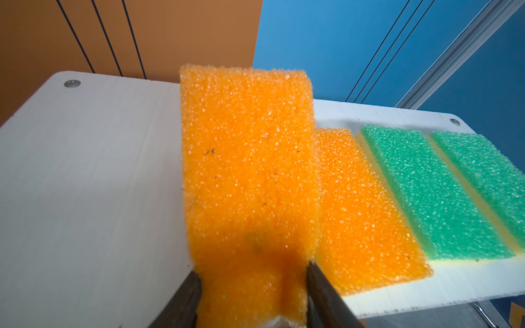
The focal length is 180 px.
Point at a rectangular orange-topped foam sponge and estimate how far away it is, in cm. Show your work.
Position in the image: (250, 171)
Edges: (183, 197), (319, 192)
Span in pixels = √((319 − 183)² + (197 − 192)²) = 136 px
Real span ≈ 6.3 cm
Depth = focal length × real span / span in pixels = 180 × 6.3 / 136 = 8.3 cm
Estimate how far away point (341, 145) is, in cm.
15.6
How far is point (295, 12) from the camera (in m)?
0.33
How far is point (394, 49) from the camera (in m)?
0.47
